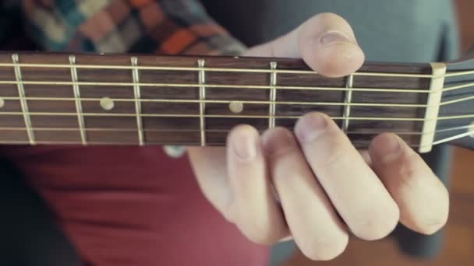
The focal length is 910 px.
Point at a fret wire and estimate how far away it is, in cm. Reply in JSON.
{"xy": [22, 98], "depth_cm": 50.4}
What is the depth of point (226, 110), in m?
0.50
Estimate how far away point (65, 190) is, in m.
0.65
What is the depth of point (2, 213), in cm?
60.3
